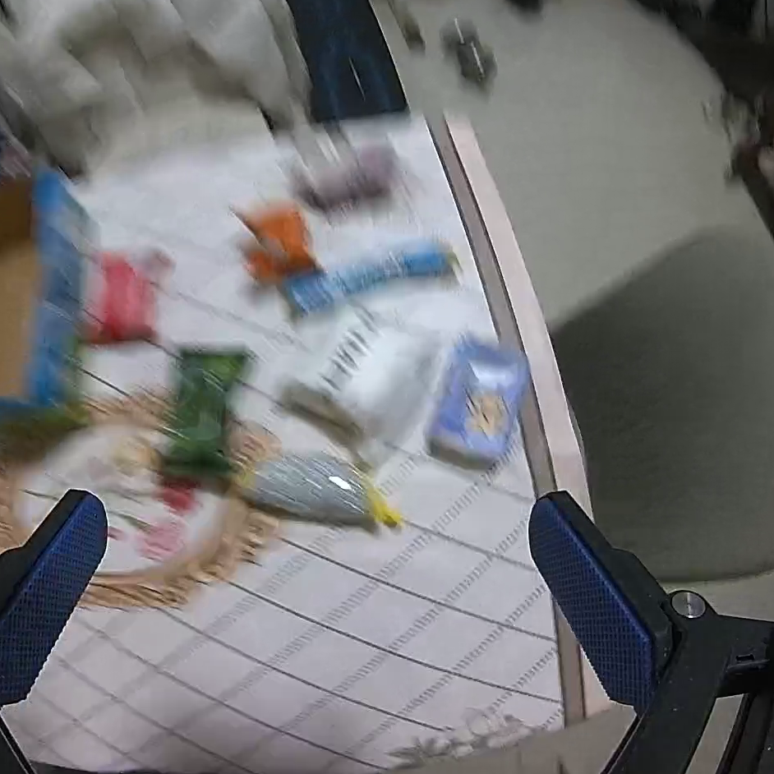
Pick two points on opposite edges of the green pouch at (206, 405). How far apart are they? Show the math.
True size ≈ 12.7 cm
Opposite edges: (193, 487), (216, 347)
Apparent size = √((216 − 193)² + (487 − 347)²) = 142 px
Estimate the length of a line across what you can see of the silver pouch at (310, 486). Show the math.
True size ≈ 12.0 cm
Opposite edges: (241, 476), (385, 497)
Apparent size = √((385 − 241)² + (497 − 476)²) = 146 px
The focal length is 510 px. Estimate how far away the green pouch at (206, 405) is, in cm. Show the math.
Depth = focal length × true size ÷ apparent size = 510 × 12.7 ÷ 142 = 45.6 cm
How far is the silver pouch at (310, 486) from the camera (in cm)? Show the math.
Depth = focal length × true size ÷ apparent size = 510 × 12.0 ÷ 146 = 41.9 cm
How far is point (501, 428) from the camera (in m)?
0.40
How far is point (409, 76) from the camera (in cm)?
153.2
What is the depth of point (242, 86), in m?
0.96
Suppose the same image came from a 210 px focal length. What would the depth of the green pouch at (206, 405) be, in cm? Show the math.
Depth = focal length × true size ÷ apparent size = 210 × 12.7 ÷ 142 = 18.8 cm
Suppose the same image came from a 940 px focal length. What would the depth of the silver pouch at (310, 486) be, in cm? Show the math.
Depth = focal length × true size ÷ apparent size = 940 × 12.0 ÷ 146 = 77.3 cm
